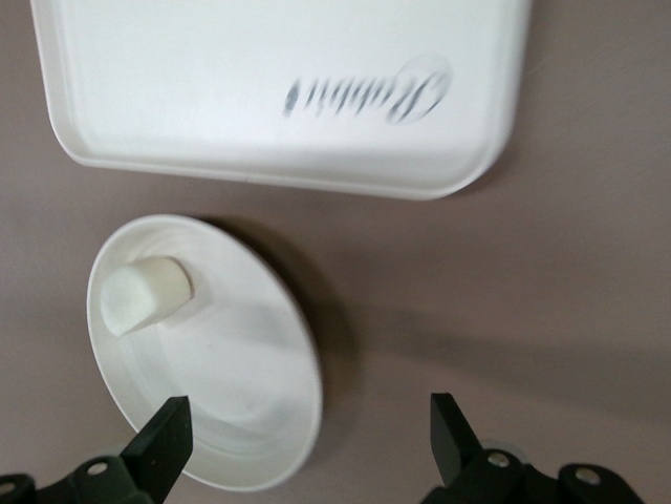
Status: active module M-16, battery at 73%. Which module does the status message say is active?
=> The active module is M-16.
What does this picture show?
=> A black two-fingered gripper is above a round white dish holding a small white object, with a white tray nearby on a brownish surface.
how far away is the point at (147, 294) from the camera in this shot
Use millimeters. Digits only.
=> 251
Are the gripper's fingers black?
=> Yes, both gripper fingers are black.
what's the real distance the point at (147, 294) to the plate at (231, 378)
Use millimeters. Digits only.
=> 82
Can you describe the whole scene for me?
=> A plain brownish surface holds a white rounded-corner tray, partly out of view at the top, and a round white dish below it. A small, pale, stubby cylinder-like piece sits inside the dish. Two black gripper fingers reach in from the bottom edge.
